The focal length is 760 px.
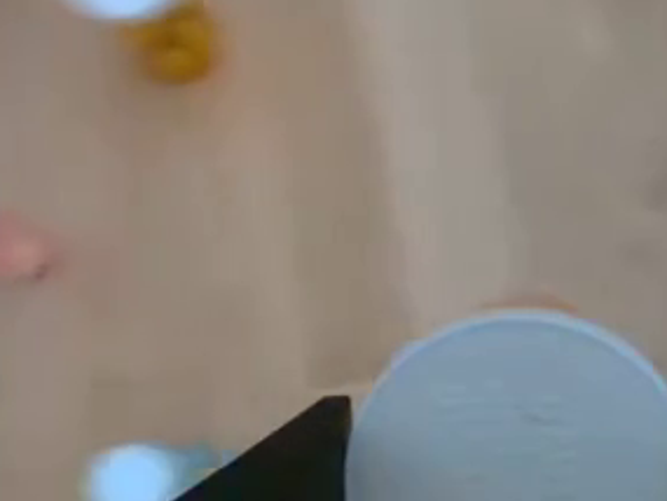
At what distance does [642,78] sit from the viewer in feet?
1.08

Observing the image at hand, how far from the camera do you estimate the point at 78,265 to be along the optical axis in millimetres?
343

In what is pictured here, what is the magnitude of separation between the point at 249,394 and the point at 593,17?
0.745 ft

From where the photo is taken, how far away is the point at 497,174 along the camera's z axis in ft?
1.08

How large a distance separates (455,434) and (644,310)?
0.816 ft

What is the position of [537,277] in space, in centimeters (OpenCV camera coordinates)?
(8.8, 1.2, 31.8)

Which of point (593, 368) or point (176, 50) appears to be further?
point (176, 50)

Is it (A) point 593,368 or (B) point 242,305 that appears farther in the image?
(B) point 242,305

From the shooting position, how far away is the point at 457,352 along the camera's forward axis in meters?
0.09

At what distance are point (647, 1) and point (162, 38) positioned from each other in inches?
8.43

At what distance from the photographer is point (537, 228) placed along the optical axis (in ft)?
1.06

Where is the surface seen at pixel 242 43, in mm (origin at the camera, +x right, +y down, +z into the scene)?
(-39, -93, 355)

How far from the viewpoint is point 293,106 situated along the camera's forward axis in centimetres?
34.7

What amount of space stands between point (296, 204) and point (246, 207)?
0.02 metres

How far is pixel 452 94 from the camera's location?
1.113 ft

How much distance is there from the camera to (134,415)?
0.33m

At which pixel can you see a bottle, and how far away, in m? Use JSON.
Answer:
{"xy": [525, 483], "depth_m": 0.089}

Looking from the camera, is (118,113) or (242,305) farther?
(118,113)
